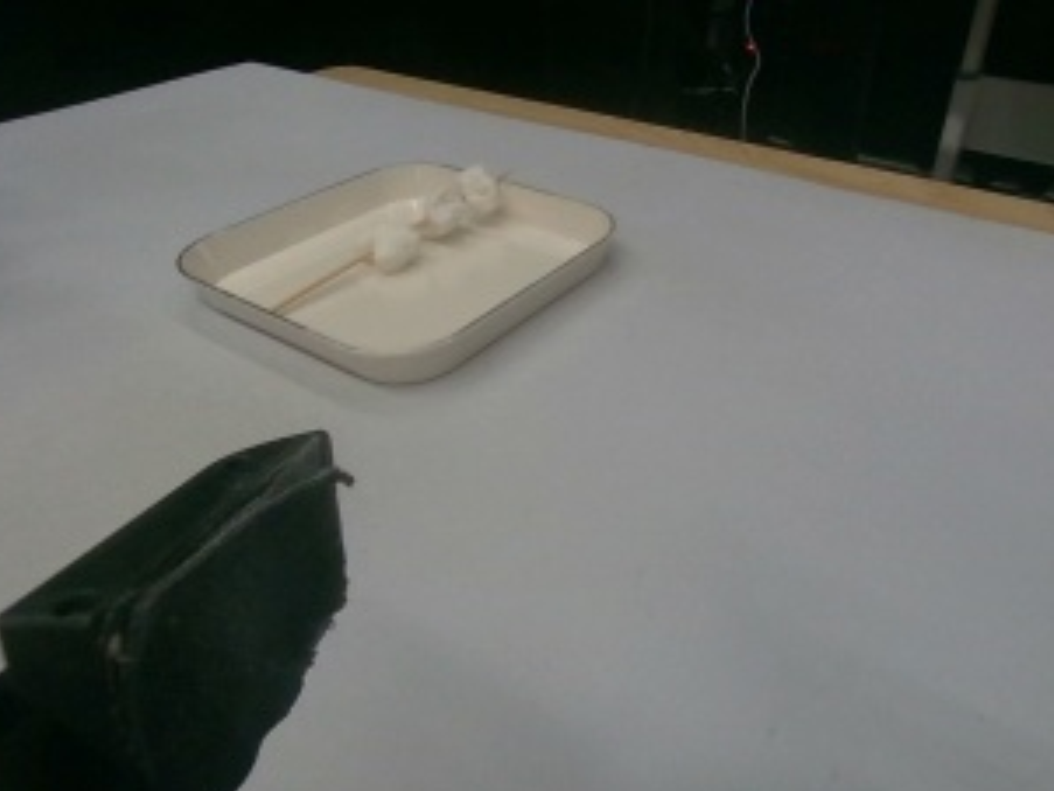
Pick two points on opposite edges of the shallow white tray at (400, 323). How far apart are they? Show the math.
Physical span ~ 15.5 cm
Edges: (264, 328), (583, 203)
Span in pixels = sqrt((583 - 264)**2 + (328 - 203)**2) = 343 px
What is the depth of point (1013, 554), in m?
0.22
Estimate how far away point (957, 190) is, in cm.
47.1
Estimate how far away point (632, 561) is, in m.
0.22
